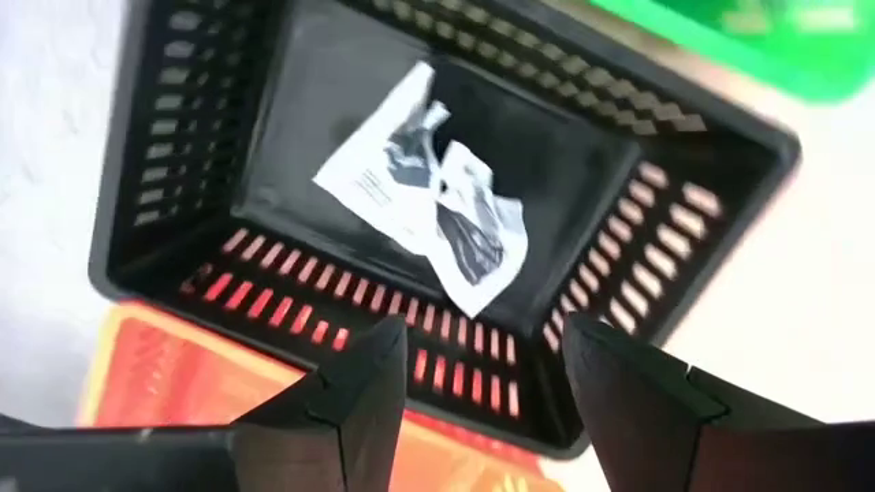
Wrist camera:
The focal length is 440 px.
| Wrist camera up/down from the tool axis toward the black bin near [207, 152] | up |
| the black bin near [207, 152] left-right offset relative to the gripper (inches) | 3.3 to the left |
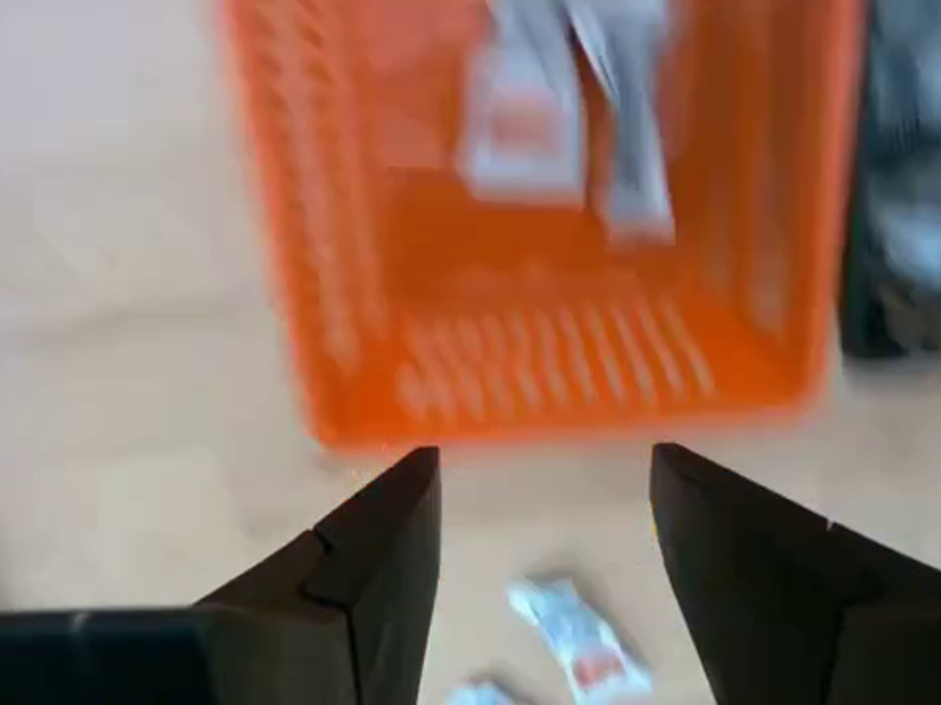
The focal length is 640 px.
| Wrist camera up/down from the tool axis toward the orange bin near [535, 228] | up |
